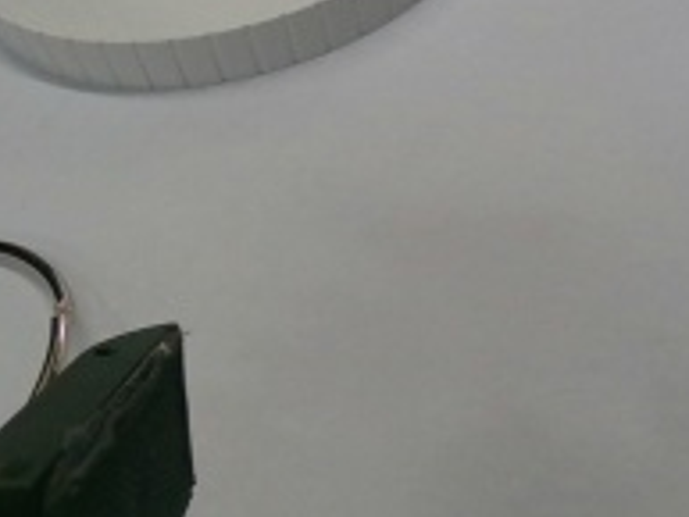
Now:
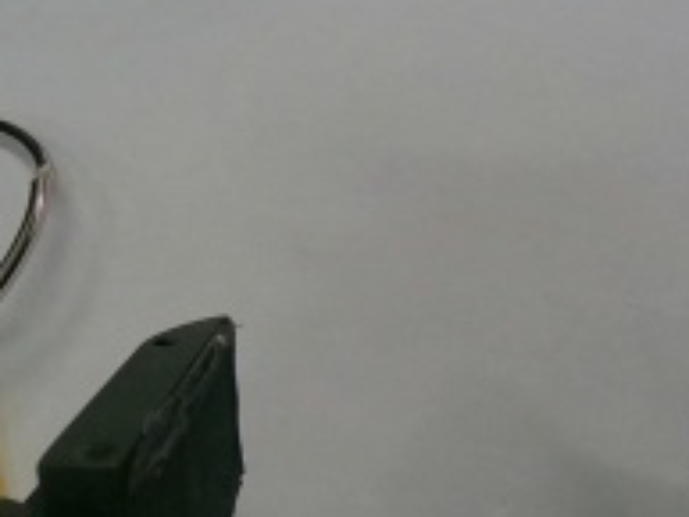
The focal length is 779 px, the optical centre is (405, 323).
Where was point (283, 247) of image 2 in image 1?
[308, 379]
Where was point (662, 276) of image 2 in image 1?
out of view
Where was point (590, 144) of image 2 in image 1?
[611, 268]
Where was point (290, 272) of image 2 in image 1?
[317, 406]
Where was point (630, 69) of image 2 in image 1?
[644, 190]
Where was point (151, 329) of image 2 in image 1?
hidden
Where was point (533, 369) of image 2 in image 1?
[568, 508]
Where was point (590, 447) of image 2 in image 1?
out of view
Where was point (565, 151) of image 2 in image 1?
[586, 276]
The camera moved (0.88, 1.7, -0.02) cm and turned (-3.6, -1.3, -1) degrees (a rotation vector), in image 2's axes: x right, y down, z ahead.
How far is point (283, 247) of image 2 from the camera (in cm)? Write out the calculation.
In image 1: (308, 379)
Lens distortion: small
Corrected for the turn = (308, 379) rotated by (3.6, 1.3, 1) degrees = (326, 328)
Parallax in y = 328 − 247 = 81 px
Pixels from centre = 328 − 323 = 5 px
Depth = (focal length × move down − pixels from centre × move ahead) / parallax = (779 × 1.7 − 5 × (-0.02)) / 81 = (1324.3 − (-0.1)) / 81 = 1324.4 / 81 = 16.4 cm
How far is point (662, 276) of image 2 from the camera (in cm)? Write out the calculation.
In image 1: out of view, so can't triangulate
Estimated depth ≈ 14.8 cm
